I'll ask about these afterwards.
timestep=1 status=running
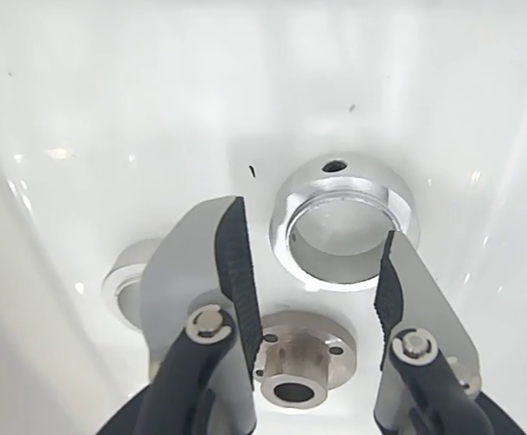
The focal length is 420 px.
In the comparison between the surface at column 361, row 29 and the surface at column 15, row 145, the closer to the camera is the surface at column 361, row 29.
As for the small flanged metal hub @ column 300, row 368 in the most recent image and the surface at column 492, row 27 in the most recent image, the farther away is the small flanged metal hub @ column 300, row 368 in the most recent image.
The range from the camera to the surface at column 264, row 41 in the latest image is 11.7 cm.
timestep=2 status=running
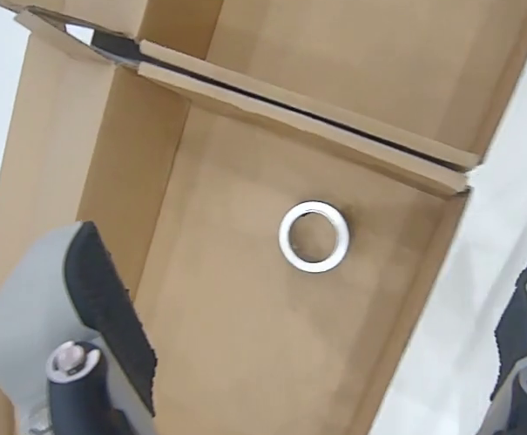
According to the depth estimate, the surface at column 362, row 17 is 27.9 cm from the camera.
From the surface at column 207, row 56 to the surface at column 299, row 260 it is 16.5 cm.
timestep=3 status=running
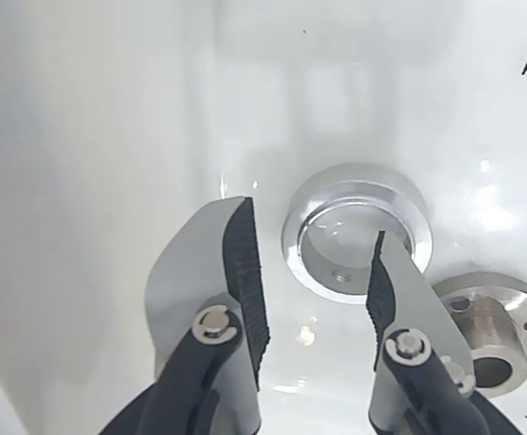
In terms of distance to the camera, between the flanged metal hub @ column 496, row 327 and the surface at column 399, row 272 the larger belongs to the flanged metal hub @ column 496, row 327.
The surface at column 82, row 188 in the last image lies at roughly 16.1 cm from the camera.
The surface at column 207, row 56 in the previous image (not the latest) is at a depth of 32.0 cm.
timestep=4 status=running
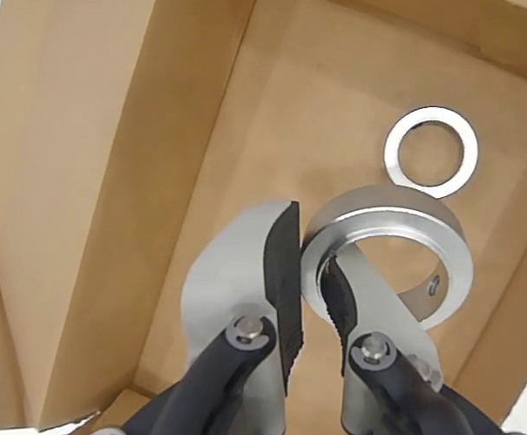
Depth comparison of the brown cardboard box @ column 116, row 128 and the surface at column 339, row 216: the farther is the brown cardboard box @ column 116, row 128.
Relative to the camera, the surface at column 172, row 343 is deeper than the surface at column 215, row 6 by 6.9 cm.
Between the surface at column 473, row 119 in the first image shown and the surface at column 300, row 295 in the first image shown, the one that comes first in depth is the surface at column 473, row 119 in the first image shown.
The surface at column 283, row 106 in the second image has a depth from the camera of 23.7 cm.
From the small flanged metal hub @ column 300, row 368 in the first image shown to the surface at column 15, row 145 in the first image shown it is 13.5 cm.
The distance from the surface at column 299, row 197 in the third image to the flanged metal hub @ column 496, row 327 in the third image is 8.2 cm.
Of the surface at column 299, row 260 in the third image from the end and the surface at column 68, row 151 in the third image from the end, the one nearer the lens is the surface at column 299, row 260 in the third image from the end.
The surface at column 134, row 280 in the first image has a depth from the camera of 16.6 cm.
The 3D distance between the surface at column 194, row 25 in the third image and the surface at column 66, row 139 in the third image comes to 6.2 cm.
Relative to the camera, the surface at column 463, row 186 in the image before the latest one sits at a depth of 12.9 cm.
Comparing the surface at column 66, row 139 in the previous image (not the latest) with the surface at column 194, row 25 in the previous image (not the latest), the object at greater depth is the surface at column 66, row 139 in the previous image (not the latest).
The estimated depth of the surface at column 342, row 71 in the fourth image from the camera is 24.1 cm.
